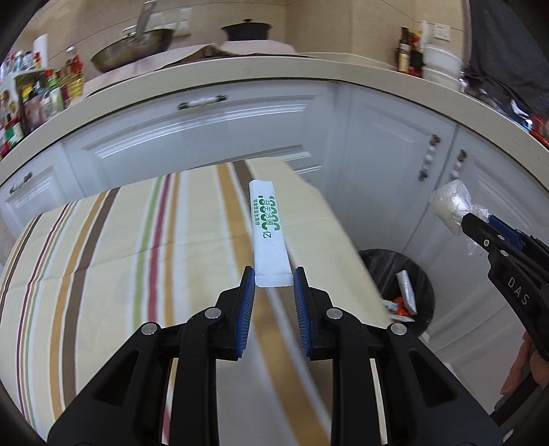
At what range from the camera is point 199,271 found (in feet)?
0.725

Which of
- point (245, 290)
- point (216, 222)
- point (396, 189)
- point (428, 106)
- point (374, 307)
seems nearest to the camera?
point (245, 290)

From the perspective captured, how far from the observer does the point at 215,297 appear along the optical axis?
19.8cm

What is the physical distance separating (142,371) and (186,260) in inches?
7.86

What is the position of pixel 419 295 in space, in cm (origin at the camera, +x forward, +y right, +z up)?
(44.9, 38.9, -19.8)

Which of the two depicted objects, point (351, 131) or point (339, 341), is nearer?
point (339, 341)

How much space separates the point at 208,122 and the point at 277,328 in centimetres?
48.9

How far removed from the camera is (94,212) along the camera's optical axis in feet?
0.996

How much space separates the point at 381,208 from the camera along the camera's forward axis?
583 millimetres

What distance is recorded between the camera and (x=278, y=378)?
140 mm

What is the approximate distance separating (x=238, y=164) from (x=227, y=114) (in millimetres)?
183

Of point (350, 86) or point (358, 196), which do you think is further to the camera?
point (358, 196)

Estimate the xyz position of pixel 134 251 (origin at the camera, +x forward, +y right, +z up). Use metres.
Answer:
(0.239, -0.190, -0.040)

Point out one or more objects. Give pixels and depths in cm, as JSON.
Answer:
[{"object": "long white sachet", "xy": [268, 226], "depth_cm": 14.3}, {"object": "black trash bin", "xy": [395, 271], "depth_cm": 51.1}]

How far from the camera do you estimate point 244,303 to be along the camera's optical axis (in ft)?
0.286

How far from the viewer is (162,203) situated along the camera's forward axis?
0.316 meters

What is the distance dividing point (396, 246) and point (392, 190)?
0.561ft

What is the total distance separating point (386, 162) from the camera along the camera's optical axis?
1.667 ft
